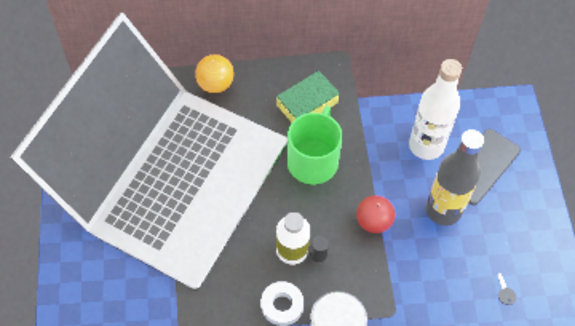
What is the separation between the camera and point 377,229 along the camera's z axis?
4.650ft

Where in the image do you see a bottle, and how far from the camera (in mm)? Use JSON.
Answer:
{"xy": [456, 181], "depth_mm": 1336}

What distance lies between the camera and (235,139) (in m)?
1.52

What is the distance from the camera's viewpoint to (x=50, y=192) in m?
1.36

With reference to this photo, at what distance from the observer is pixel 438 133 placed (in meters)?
1.44

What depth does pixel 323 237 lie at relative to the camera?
1.39m

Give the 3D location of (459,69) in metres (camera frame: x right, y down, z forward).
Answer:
(0.253, -0.139, 1.331)

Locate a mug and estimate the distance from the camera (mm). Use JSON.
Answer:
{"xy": [313, 143], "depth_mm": 1527}

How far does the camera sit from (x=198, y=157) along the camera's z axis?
1.50 metres

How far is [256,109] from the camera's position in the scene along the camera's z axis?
5.127ft

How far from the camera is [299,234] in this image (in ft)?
4.42

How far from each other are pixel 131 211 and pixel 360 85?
80.7cm

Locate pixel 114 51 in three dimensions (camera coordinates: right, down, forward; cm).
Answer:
(-29.2, -18.8, 143.8)

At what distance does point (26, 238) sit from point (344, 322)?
111.6 centimetres
